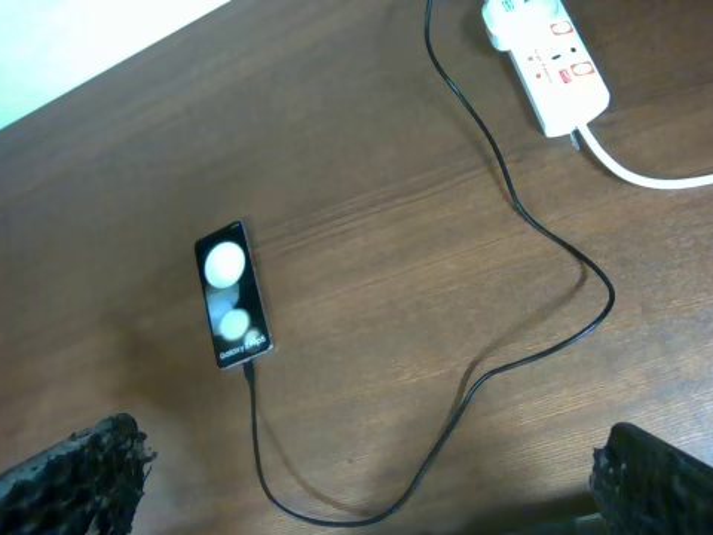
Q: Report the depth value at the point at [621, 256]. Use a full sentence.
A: From where the picture was taken, the point at [621, 256] is about 42.6 centimeters away.
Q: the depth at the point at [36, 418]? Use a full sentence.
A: Relative to the camera, the point at [36, 418] sits at a depth of 62.6 centimeters.
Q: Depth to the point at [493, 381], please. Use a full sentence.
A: The range from the camera to the point at [493, 381] is 43.8 centimeters.
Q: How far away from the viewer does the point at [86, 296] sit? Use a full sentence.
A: The point at [86, 296] lies at roughly 65.4 centimeters from the camera.
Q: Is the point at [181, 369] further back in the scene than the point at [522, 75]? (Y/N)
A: Y
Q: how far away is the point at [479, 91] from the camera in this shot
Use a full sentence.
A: The point at [479, 91] sits 52.7 centimeters from the camera.
